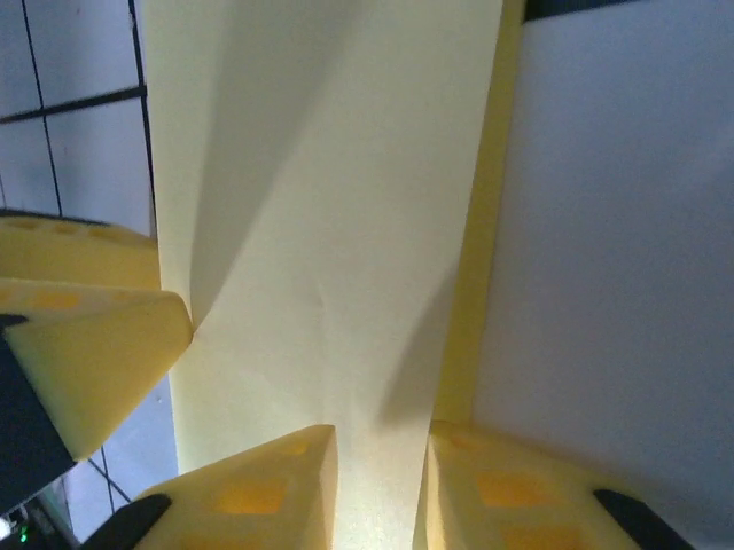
Along the viewing direction, how far away is the paper seen at (334, 195) (metres)?
Answer:
0.102 m
Now find how far the spot at pixel (123, 414) is from the paper seen at (334, 195). (in metres)
Answer:
0.071 m
Between the spot at pixel (360, 346) and the spot at pixel (185, 151), how far is it (metres)?
Answer:
0.083 m
Can you tell how far the spot at pixel (123, 414) is from the camera (metres)?
Answer:
0.106 m
Measure the straight-line distance from the spot at pixel (546, 91) to the spot at pixel (471, 511). (in metres)
Answer:
0.063 m
Which one is less deep in the scene, the spot at pixel (546, 91) or the spot at pixel (327, 40)?
Answer:
the spot at pixel (546, 91)
